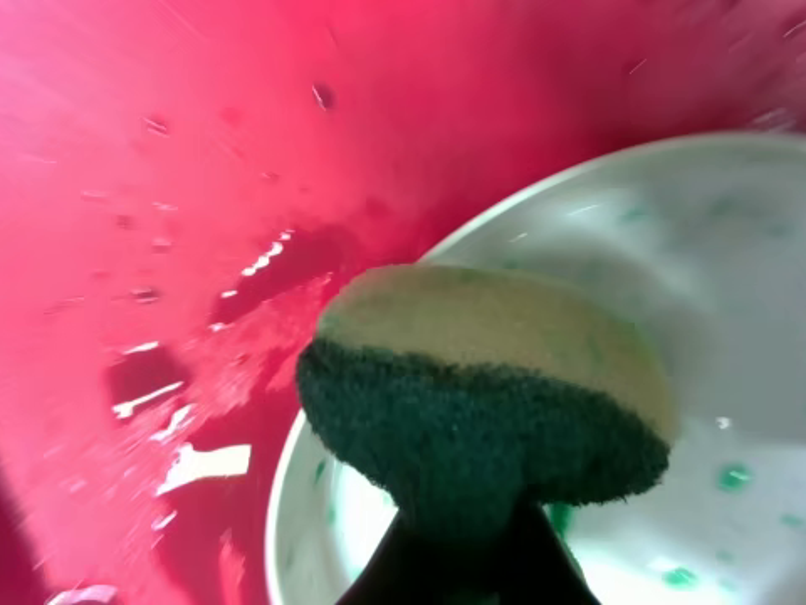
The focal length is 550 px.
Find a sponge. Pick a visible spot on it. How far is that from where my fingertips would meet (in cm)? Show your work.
Where the fingertips would meet: at (469, 496), depth ≈ 9.5 cm
Sponge: at (482, 387), depth ≈ 7.3 cm
Forward = object depth − fingertip depth = 7.3 − 9.5 = -2.2 cm
Right of the fingertips ≈ 0.2 cm
Down from the fingertips ≈ -2.3 cm
Distance = √(forward² + right² + down²) = √((-2.2)² + 0.2² + (-2.3)²) = 3.2 cm
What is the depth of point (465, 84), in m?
0.11
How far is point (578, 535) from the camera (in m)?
0.15
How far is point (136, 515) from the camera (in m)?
0.13
